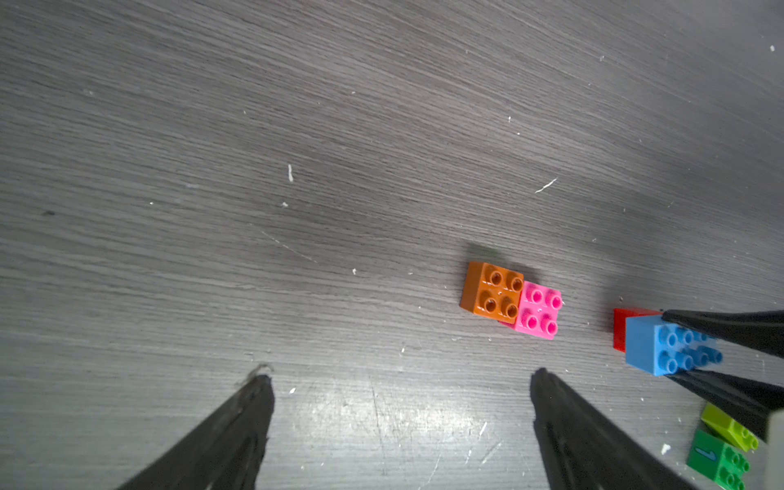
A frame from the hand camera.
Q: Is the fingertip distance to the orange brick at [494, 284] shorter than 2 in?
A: Nope.
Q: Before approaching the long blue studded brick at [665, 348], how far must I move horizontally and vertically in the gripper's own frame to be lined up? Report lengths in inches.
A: Move the gripper 6.9 in right and 2.2 in down.
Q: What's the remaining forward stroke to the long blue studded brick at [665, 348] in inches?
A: 2.6 in.
